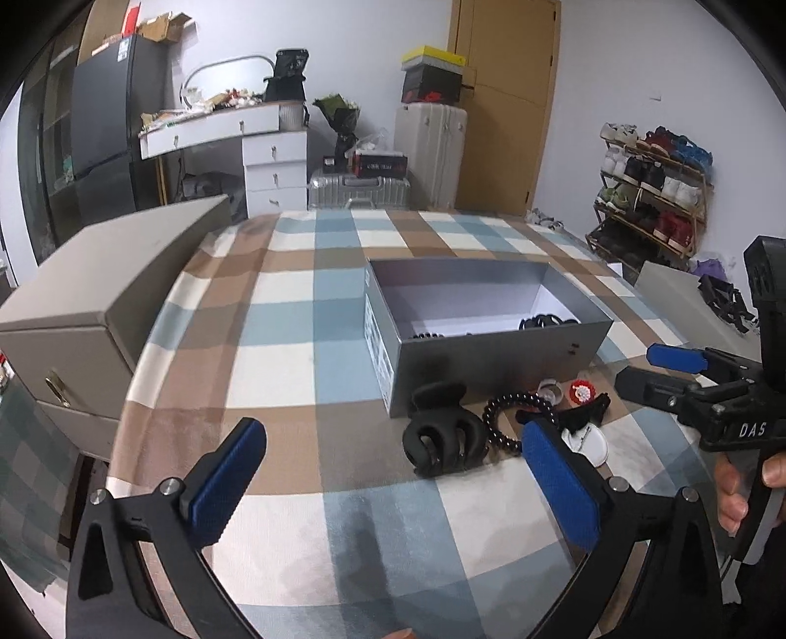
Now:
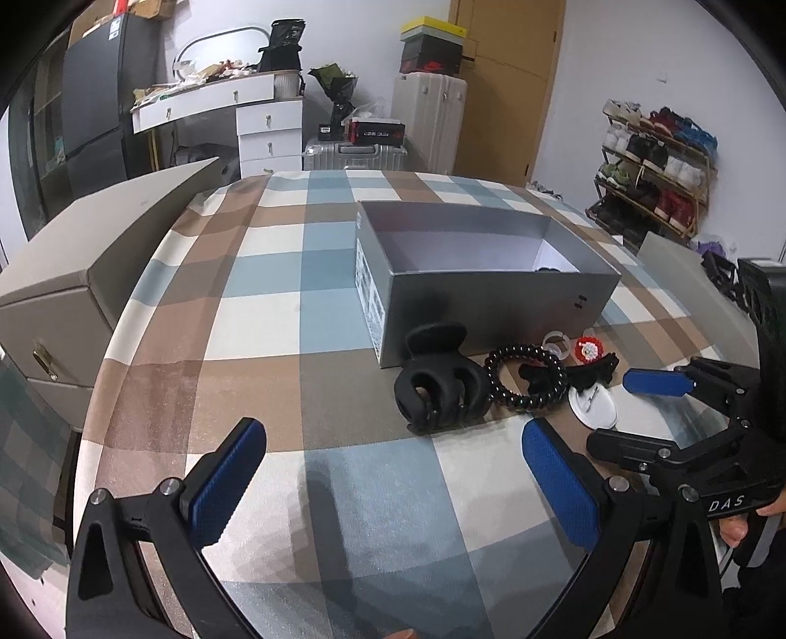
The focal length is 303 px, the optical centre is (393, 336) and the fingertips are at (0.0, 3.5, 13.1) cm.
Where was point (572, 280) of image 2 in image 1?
[566, 331]
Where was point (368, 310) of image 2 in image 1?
[377, 365]
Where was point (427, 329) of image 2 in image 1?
[431, 388]
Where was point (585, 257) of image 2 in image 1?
[580, 304]
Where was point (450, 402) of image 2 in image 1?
[451, 452]
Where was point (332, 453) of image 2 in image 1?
[347, 495]
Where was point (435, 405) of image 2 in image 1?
[438, 453]
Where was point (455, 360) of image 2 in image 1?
[456, 413]
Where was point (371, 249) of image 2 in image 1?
[379, 310]
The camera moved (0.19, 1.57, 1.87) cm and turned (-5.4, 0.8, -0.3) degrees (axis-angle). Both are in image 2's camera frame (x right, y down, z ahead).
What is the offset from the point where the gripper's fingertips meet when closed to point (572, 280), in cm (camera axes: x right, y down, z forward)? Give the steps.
Same point in image 1: (566, 331)
Lens distortion: too large to triangulate
Estimated depth ≈ 16.5 cm
Right of the camera ≈ 11.3 cm
Down from the camera ≈ -3.5 cm
Offset = (right, down, depth) - fingertips = (11.3, -3.5, 16.5) - (0.0, 3.5, 13.1) = (11.3, -7.0, 3.4) cm
Between the fingers? no
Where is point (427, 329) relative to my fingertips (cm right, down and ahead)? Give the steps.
Same point in image 1: (431, 388)
Lens distortion: small
Corrected for the turn = (431, 388) rotated by (5.4, -0.8, 0.3) degrees = (426, 359)
Shift in y = 359 - 329 = 30 px
Pixels from centre = 359 - 336 = 23 px
Depth = (focal length * move down - pixels from centre * move ahead) / shift = (303 * 1.57 - 23 * 1.87) / 30 = (475.71 - 43.01) / 30 = 432.7 / 30 = 14.4 cm
Right of the camera = (x - centre x) * depth / focal length = (427 - 393) * 14.4 / 303 = 1.6 cm
Down from the camera = (y - centre y) * depth / focal length = (329 - 336) * 14.4 / 303 = -0.3 cm
Offset = (right, down, depth) - fingertips = (1.6, -0.3, 14.4) - (0.0, 3.5, 13.1) = (1.6, -3.8, 1.3) cm
Between the fingers? no
